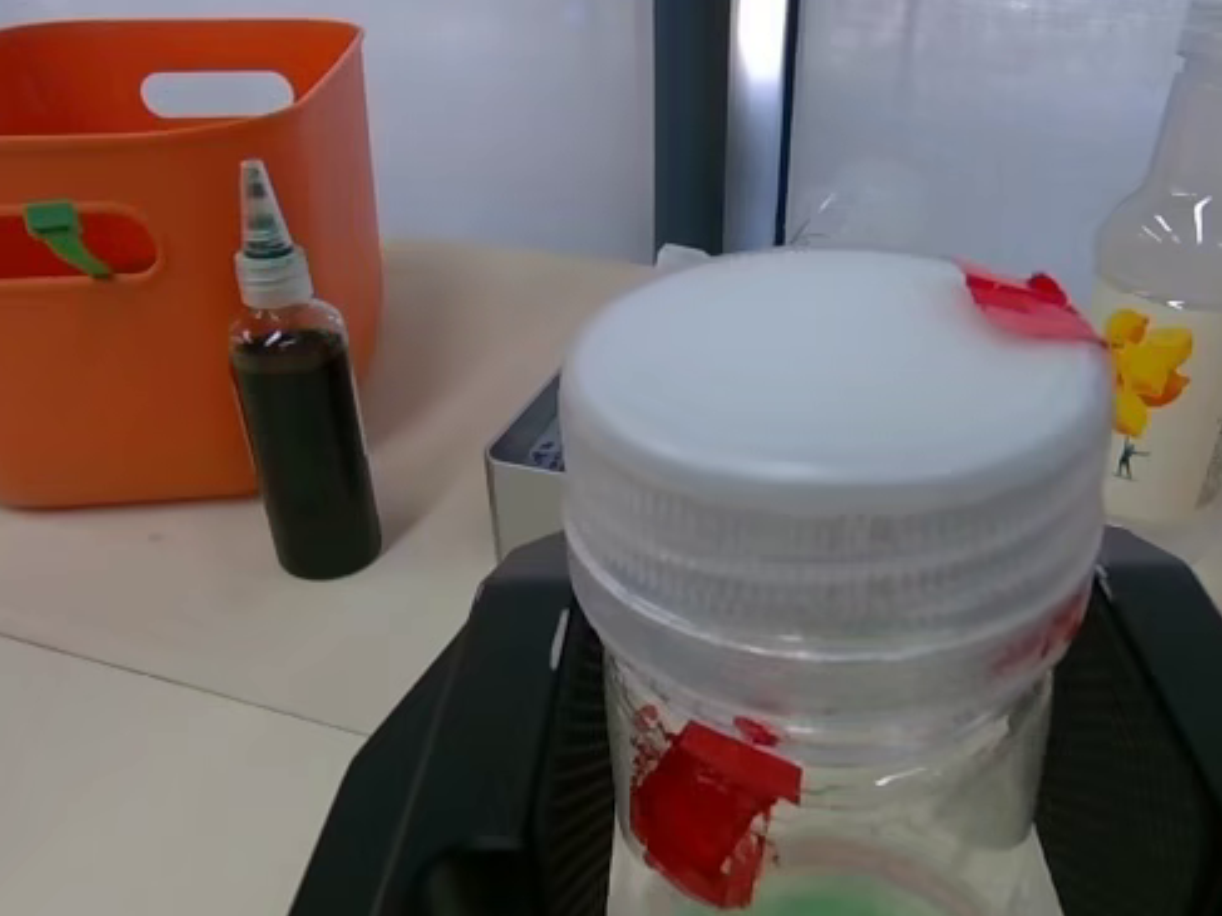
The white cap measures 3.4 cm across.
The z-distance from the camera to the white cap is 5.8 cm.
